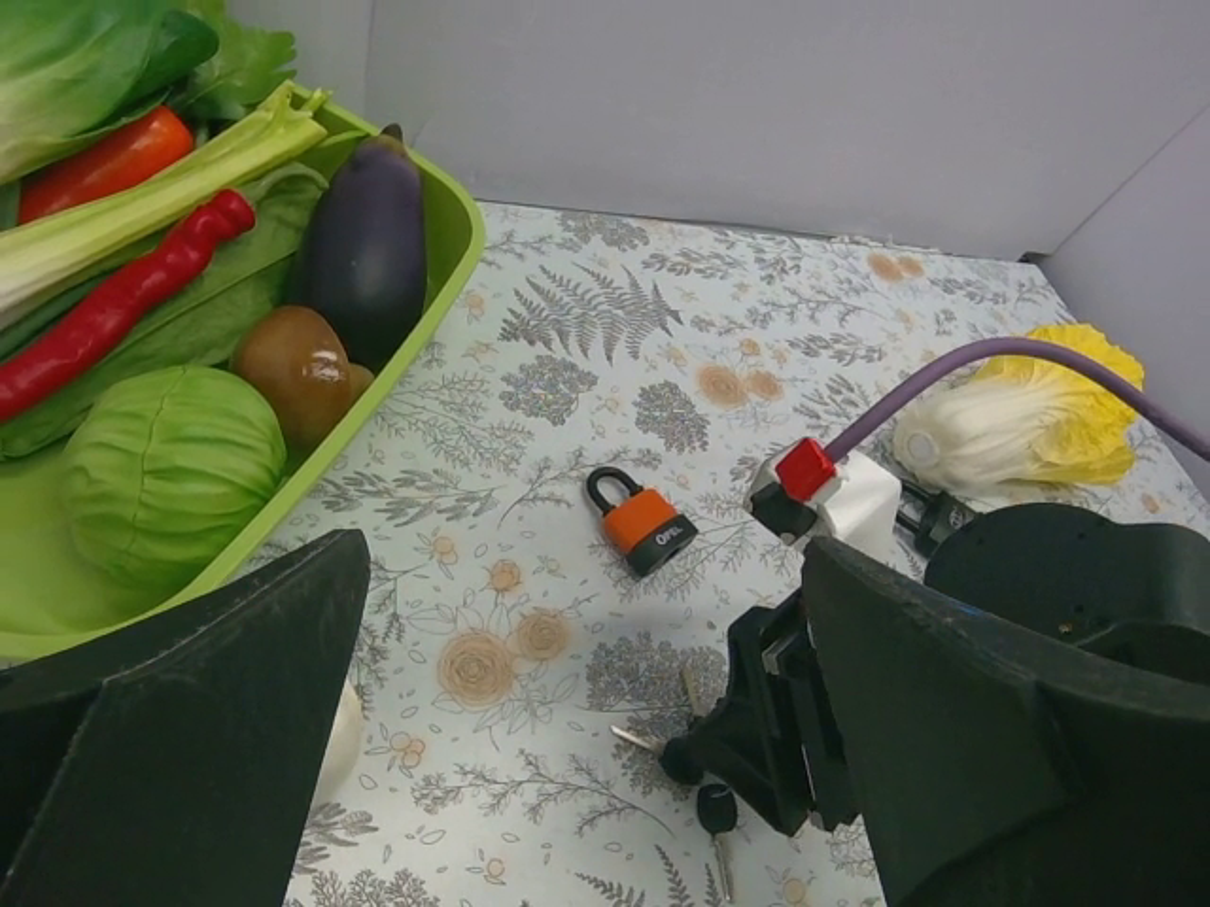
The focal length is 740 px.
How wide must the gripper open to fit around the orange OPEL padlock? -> 1.6 inches.
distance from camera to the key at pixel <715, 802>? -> 15.1 inches.
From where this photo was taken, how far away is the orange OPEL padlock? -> 17.3 inches.
